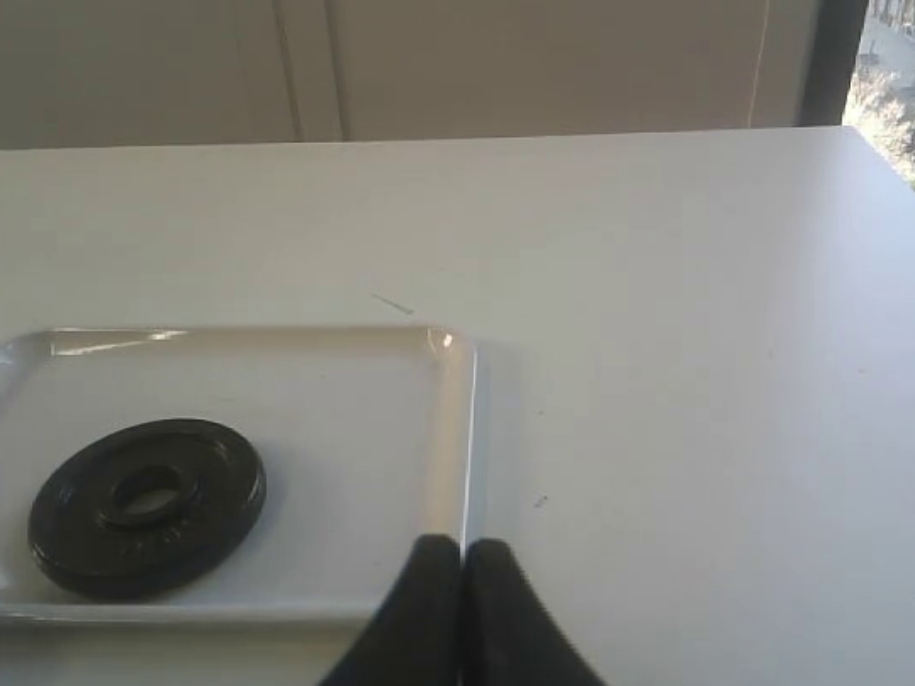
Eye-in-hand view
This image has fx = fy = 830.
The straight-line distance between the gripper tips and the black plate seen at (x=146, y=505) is 283 millimeters.
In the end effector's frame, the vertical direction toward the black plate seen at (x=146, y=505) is down.
